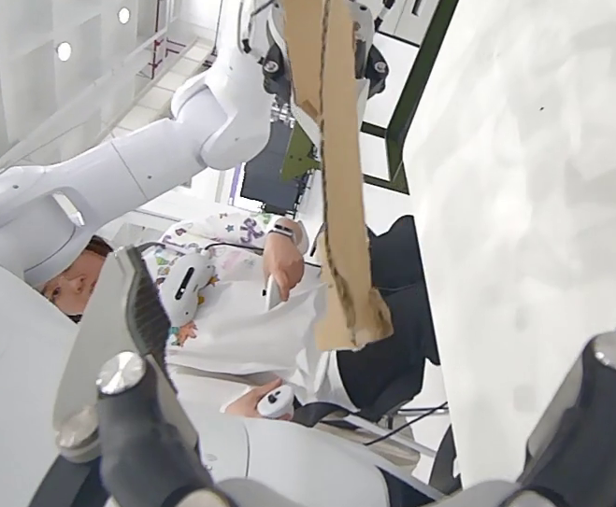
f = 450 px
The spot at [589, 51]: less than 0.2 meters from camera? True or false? False
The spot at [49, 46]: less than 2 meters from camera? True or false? False
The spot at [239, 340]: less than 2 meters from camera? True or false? True
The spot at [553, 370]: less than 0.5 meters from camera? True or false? True
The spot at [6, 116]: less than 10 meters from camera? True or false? True
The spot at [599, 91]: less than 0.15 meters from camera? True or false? False
